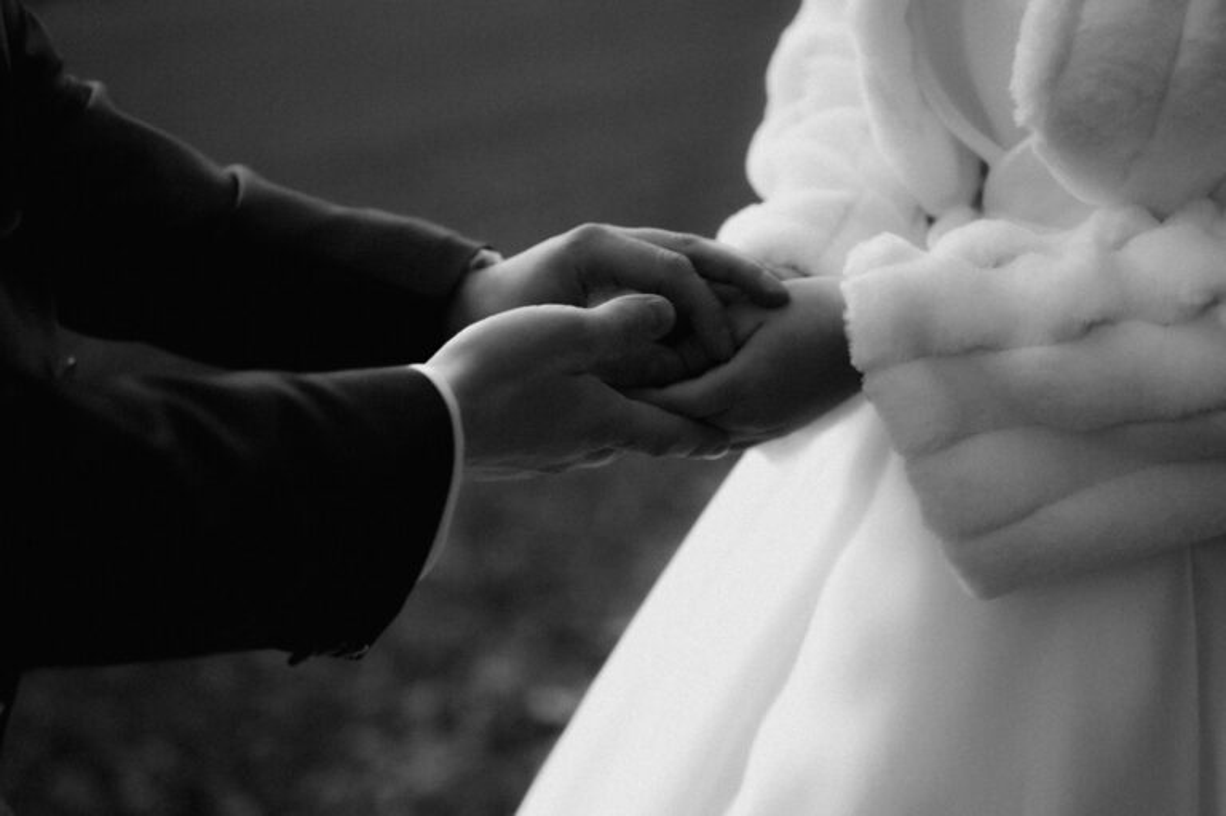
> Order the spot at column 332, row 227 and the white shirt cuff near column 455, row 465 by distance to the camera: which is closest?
The white shirt cuff near column 455, row 465
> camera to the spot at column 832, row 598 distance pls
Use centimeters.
137.6 cm
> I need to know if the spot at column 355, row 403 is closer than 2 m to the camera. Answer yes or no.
Yes
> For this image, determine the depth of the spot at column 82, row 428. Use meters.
1.200 m
